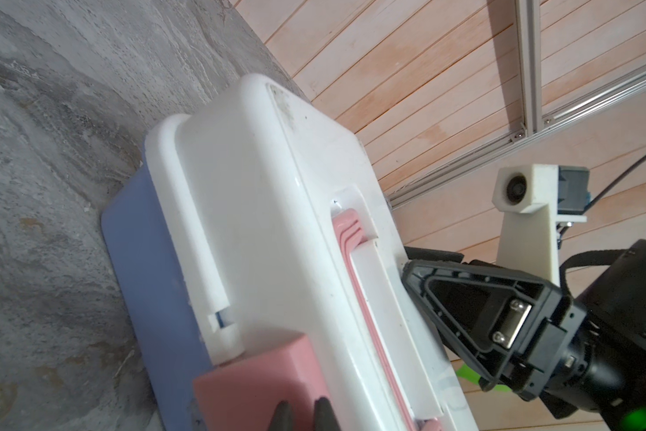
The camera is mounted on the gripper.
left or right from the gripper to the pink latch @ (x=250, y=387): left
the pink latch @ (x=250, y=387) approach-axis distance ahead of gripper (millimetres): 10
